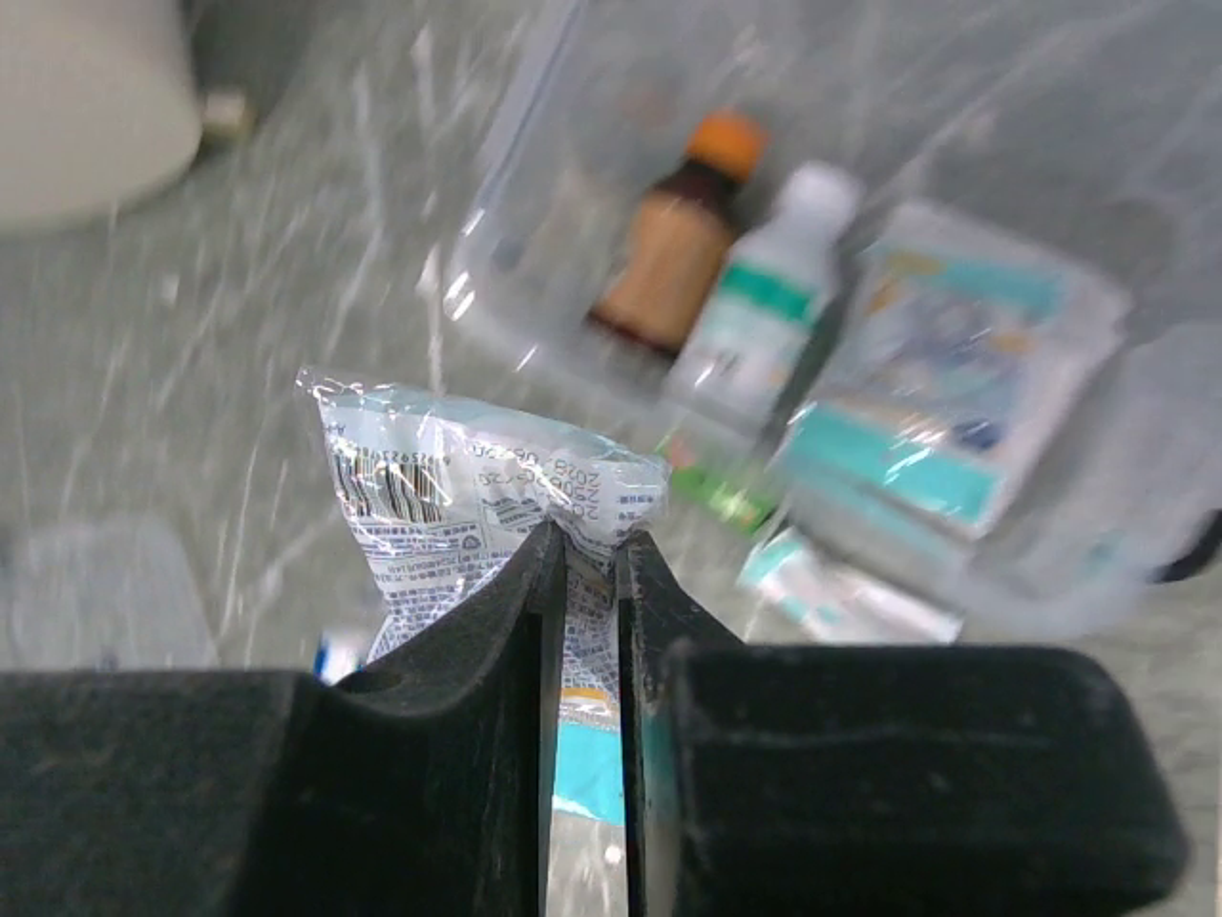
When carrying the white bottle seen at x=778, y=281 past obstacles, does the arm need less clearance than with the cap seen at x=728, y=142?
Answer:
no
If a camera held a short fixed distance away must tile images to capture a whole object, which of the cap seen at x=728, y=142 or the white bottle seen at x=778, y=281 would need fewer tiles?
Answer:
the cap
